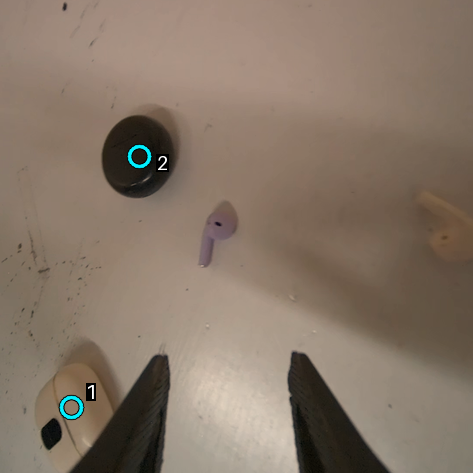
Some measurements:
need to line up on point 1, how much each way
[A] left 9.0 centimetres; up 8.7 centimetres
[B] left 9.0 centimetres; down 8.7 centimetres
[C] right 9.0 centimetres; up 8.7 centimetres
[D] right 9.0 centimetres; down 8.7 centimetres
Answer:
B
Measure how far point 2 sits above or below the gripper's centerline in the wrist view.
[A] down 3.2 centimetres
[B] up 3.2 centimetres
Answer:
B
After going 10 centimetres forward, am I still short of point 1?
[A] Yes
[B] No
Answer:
B
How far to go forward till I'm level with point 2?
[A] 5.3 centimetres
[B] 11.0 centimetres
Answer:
B
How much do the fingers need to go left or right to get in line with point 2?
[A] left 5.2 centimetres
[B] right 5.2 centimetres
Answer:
A
